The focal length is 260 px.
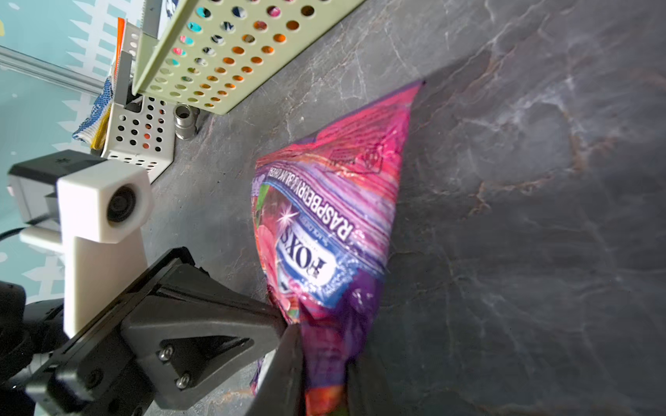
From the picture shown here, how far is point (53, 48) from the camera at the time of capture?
609 millimetres

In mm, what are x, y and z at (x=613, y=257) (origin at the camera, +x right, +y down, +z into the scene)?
(83, 14, 82)

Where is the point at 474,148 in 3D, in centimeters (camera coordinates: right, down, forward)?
(5.9, -2.4, 11.0)

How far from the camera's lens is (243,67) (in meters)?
0.216

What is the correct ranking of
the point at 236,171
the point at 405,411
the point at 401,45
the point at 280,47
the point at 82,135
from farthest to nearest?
the point at 82,135 > the point at 236,171 > the point at 280,47 > the point at 401,45 > the point at 405,411

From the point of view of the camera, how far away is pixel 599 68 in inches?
3.43

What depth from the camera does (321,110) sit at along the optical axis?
17.9 cm

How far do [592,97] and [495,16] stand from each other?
0.050 meters

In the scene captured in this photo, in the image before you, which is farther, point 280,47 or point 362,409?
point 280,47

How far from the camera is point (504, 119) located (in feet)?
0.341

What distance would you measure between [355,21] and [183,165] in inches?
12.12

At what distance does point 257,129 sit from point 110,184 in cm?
13.1

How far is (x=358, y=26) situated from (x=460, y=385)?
184mm

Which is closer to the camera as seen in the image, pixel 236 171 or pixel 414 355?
pixel 414 355

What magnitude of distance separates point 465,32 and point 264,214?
0.120 metres

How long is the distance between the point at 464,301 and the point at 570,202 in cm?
4.8

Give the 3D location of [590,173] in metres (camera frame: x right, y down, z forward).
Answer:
(0.083, -0.011, 0.086)

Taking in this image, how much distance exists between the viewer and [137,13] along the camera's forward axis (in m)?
0.538

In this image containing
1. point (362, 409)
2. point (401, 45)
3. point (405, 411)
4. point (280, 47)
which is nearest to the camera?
point (362, 409)

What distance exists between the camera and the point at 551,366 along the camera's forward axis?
0.089m

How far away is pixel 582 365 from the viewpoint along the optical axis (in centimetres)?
8.4

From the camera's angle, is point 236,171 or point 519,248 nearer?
point 519,248

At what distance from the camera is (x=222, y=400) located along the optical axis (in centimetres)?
22.0
